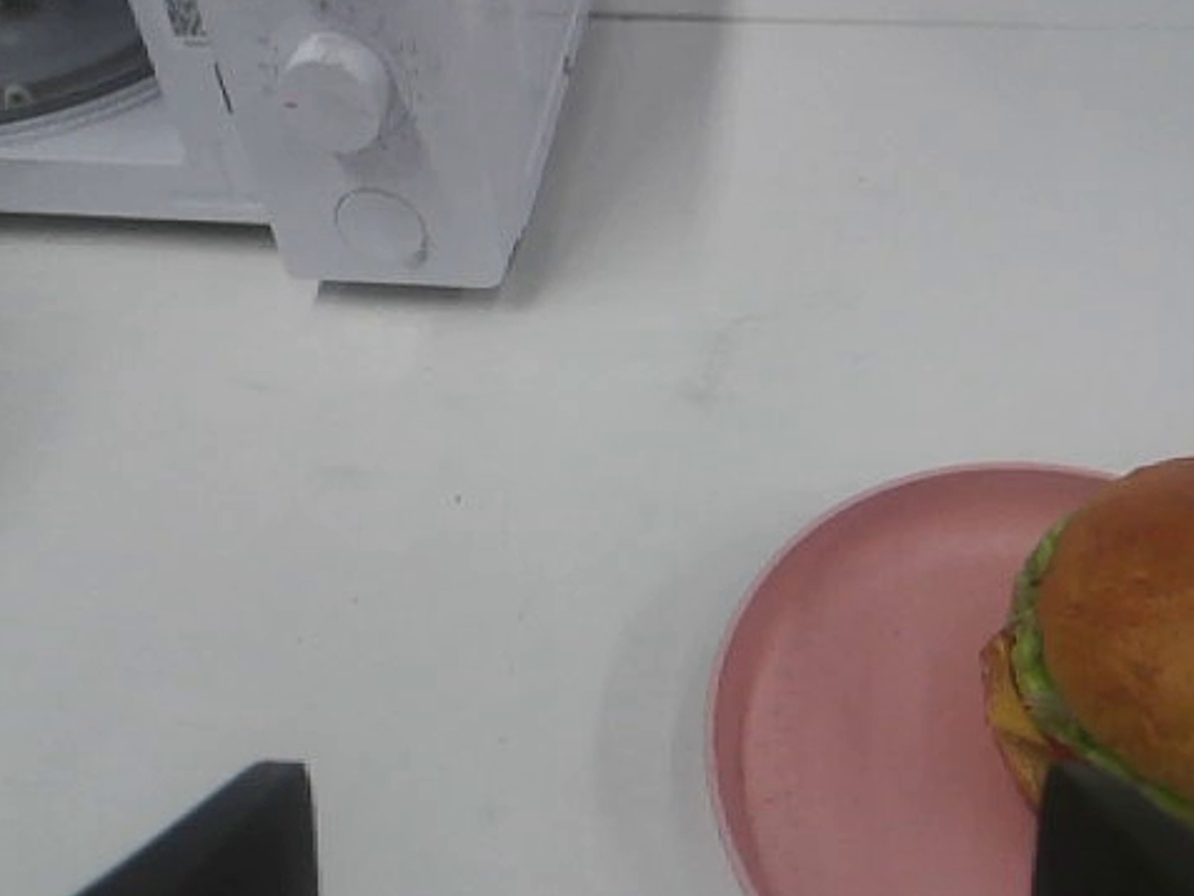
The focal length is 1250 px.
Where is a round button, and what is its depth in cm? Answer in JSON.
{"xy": [336, 88], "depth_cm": 43.5}
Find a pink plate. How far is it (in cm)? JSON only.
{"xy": [874, 822], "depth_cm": 37.2}
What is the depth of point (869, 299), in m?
0.534
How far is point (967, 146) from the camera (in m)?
0.604
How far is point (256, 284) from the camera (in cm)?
55.1
